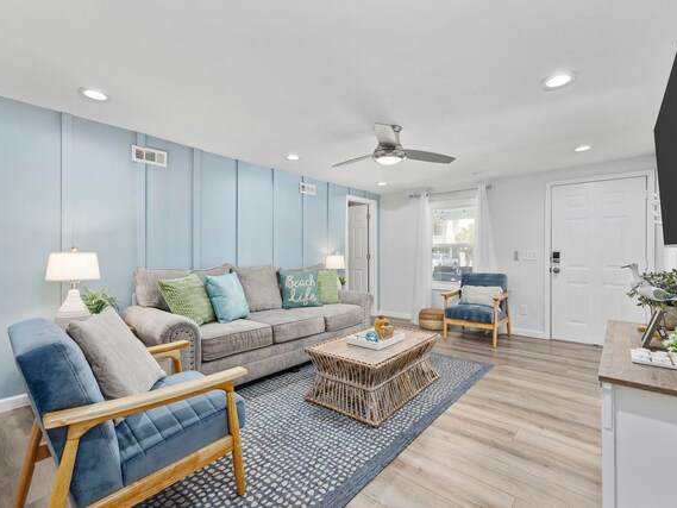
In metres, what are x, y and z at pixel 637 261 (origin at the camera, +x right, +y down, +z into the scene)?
(3.56, 0.08, 3.98)

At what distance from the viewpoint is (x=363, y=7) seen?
1516 mm

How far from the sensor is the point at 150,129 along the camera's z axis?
9.87 feet

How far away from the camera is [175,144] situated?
3.40 meters

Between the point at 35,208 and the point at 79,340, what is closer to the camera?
the point at 79,340

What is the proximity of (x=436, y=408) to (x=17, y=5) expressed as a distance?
3330 millimetres

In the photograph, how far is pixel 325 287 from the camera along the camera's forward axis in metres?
4.18

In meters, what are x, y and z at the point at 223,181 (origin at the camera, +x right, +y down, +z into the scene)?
(-1.34, -0.84, 3.83)

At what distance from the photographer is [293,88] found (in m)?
2.25

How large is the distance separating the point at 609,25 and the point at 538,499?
7.61ft

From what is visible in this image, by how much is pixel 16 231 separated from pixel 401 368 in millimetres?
3098

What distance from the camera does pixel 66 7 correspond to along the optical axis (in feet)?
4.97

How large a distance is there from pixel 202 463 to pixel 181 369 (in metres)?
0.81

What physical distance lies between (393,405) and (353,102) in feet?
7.39

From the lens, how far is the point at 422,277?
551 centimetres

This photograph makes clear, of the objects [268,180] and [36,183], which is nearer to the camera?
[36,183]

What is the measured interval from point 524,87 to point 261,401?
9.76 ft

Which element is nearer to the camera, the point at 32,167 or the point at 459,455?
the point at 459,455

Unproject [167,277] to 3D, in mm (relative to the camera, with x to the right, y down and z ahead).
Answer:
(-1608, 222, 3102)

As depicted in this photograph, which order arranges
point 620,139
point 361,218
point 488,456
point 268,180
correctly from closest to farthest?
1. point 488,456
2. point 620,139
3. point 268,180
4. point 361,218

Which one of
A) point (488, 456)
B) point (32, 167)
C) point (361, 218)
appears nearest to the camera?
point (488, 456)

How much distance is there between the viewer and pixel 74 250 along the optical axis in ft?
8.68

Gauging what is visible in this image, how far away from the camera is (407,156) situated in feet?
9.54
